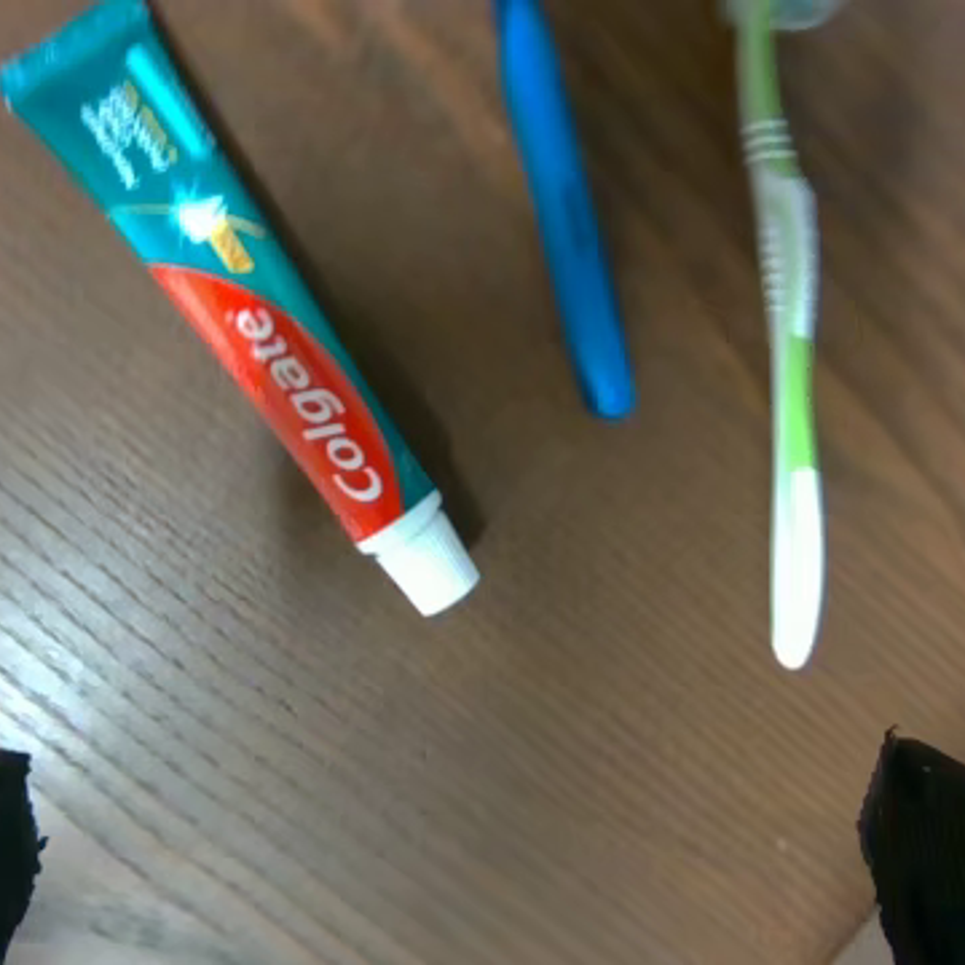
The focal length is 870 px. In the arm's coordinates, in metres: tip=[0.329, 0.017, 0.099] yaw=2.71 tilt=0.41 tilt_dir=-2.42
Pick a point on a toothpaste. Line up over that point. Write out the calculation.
Toothpaste: pixel (95, 92)
Going straight down, the gripper lands at: (346, 587)
Gap right in the image ≈ -0.052 m
Gap up in the image ≈ 0.106 m
Image right, in the arm's axes = (cos(yaw), sin(yaw)) = (cos(2.71), sin(2.71)) = (-0.908, 0.418)
Image up, in the arm's axes = (-sin(yaw), cos(yaw)) = (-0.418, -0.908)
Move = gap right × image right + gap up × image up = -0.052 × (-0.908, 0.418) + 0.106 × (-0.418, -0.908) = (0.003, -0.118) m
Goal = tip + move = (0.329, 0.017) + (0.003, -0.118) = (0.332, -0.101) m
Length of the move = √(0.003² + (-0.118)²) = 0.118 m
Already lined up (within 0.02 m)? 0.118 ≥ 0.02, so no
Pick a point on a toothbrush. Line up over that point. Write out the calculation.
Toothbrush: pixel (776, 175)
Going straight down, the gripper lands at: (346, 587)
Gap right in the image ≈ 0.099 m
Gap up in the image ≈ 0.096 m
Image right, in the arm's axes = (cos(yaw), sin(yaw)) = (cos(2.71), sin(2.71)) = (-0.908, 0.418)
Image up, in the arm's axes = (-sin(yaw), cos(yaw)) = (-0.418, -0.908)
Move = gap right × image right + gap up × image up = 0.099 × (-0.908, 0.418) + 0.096 × (-0.418, -0.908) = (-0.130, -0.046) m
Goal = tip + move = (0.329, 0.017) + (-0.130, -0.046) = (0.199, -0.029) m
Length of the move = √((-0.130)² + (-0.046)²) = 0.138 m
Already lined up (within 0.02 m)? 0.138 ≥ 0.02, so no
